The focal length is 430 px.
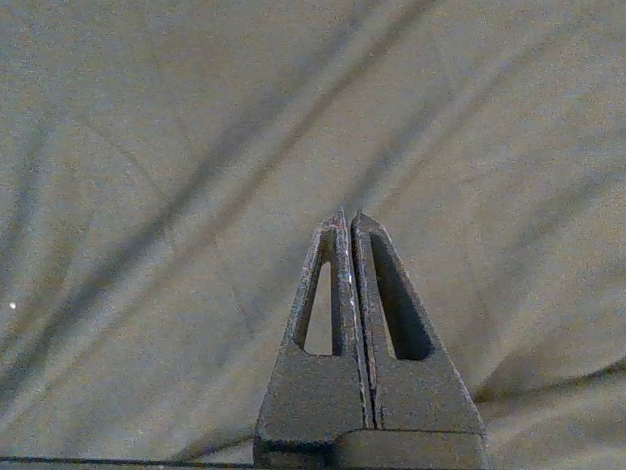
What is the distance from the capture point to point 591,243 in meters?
0.224

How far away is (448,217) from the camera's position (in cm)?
20.8

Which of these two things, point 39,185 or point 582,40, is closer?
point 39,185

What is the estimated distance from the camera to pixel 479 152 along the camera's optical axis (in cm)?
20.9

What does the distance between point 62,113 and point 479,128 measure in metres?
0.186

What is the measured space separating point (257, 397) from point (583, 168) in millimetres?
203

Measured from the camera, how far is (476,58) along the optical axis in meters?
0.208

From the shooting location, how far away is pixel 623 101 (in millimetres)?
228

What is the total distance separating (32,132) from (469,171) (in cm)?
19.2

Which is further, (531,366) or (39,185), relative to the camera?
(531,366)

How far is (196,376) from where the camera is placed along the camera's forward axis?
19.0cm

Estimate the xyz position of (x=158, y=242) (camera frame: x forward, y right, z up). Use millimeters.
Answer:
(179, -66, -3)

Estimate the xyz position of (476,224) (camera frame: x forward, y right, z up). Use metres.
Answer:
(0.211, 0.082, 0.005)

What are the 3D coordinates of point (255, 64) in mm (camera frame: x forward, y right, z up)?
(182, -25, 73)

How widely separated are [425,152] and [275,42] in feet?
0.278

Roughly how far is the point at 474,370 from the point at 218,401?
5.11 inches

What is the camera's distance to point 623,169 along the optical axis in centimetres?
22.6

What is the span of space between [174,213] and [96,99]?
0.054 metres

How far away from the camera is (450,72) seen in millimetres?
205

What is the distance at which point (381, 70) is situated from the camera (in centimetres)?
19.6
